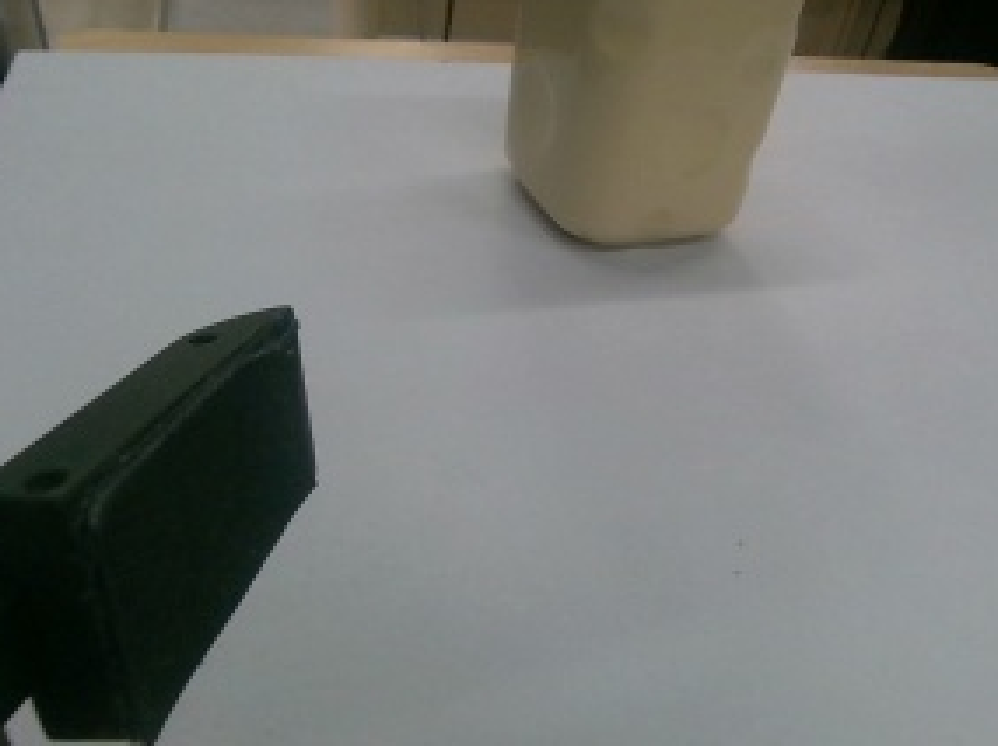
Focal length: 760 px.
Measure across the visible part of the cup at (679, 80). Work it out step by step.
Actual size ~ 9.8 cm
Edge pixels: (517, 57), (777, 94)
Size in the image = sqrt((777 - 517)**2 + (94 - 57)**2) = 263 px
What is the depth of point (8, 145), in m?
0.292
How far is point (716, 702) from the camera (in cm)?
16.0
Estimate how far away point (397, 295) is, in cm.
25.5
